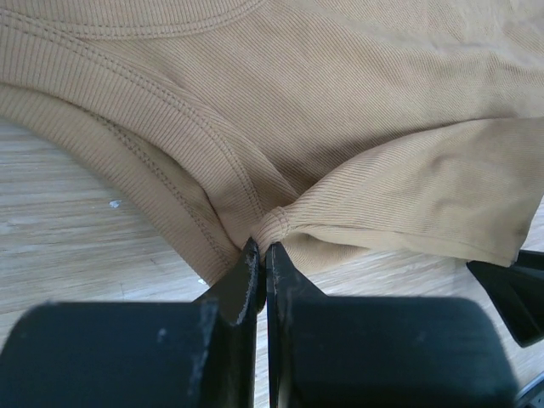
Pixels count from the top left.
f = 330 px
The spot at (199, 244) is it farther from camera than the spot at (501, 229)? True or false? False
The spot at (483, 223) is it farther from camera than the spot at (371, 44)? True or false? True
The spot at (513, 27) is it farther from camera than the spot at (334, 93)? True or false? True
please estimate depth for the spot at (505, 221) Approx. 29.0 cm
In three-dimensional space, how far apart are the spot at (505, 221) and the spot at (501, 229)? Approx. 0.9 cm
If you measured straight from the spot at (334, 93) to the spot at (371, 44) with a ruler, what would you get? Approx. 3.8 cm
